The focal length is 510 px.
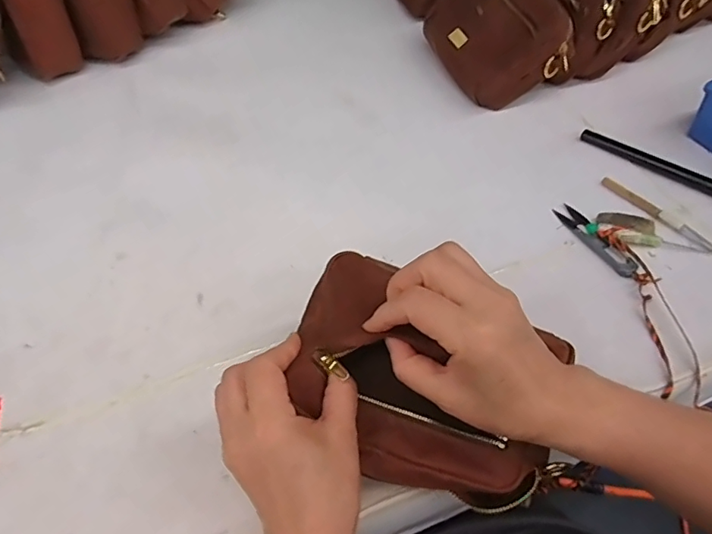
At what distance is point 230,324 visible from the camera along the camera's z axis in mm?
451

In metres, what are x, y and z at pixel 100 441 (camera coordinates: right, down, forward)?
(-0.195, 0.134, 0.391)

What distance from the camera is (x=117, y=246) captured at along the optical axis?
0.530 m

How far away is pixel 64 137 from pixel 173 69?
0.177 metres

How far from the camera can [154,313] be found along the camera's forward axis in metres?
0.471

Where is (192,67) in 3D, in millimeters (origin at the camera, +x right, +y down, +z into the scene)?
(-228, -279, 759)

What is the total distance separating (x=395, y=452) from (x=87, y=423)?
25.0cm

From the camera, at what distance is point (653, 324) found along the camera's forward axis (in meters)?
0.422

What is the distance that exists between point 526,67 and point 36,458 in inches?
24.46

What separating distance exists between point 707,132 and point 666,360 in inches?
12.30

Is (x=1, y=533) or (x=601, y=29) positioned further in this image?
(x=601, y=29)

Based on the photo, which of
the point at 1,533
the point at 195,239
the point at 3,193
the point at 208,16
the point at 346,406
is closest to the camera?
the point at 346,406

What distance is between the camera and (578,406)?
279 mm

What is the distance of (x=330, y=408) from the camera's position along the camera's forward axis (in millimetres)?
307

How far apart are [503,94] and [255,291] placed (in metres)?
0.387

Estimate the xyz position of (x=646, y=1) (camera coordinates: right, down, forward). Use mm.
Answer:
(341, -309, 615)

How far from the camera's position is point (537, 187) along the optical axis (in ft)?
1.770

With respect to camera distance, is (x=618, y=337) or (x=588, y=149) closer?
(x=618, y=337)

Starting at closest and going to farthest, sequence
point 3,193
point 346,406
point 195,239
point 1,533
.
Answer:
point 346,406 → point 1,533 → point 195,239 → point 3,193

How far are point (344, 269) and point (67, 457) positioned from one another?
0.253 meters

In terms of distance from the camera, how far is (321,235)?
0.523m

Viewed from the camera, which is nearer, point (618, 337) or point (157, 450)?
point (157, 450)

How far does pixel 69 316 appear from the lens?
0.477 m
